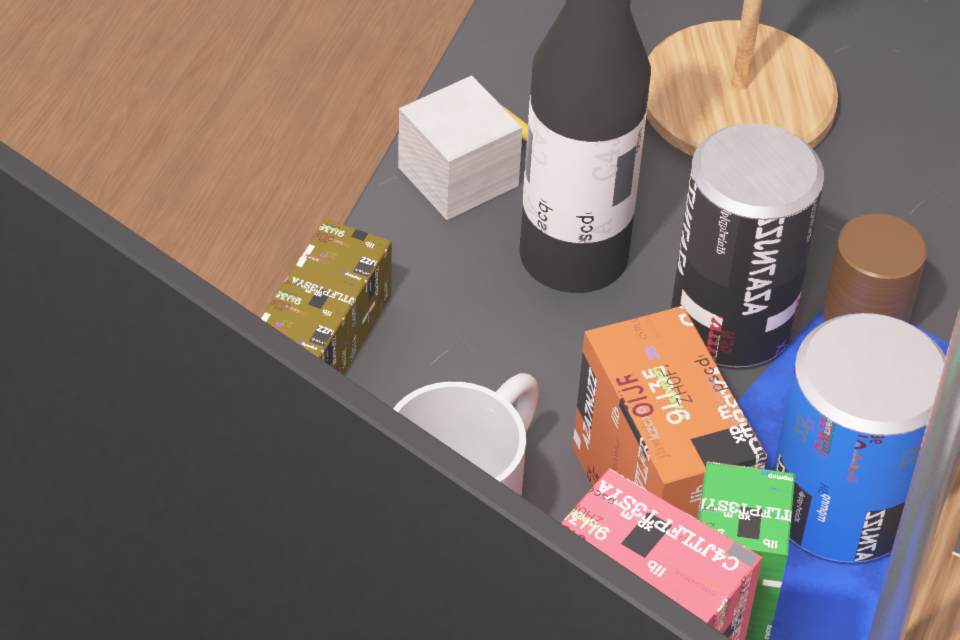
The can at (856,432) lies at roughly 1.135 m from the camera.
The box at (658,408) has a depth from the camera of 1.156 m.
Going straight from the box at (658,408) to the can at (856,432) covers 0.093 m.
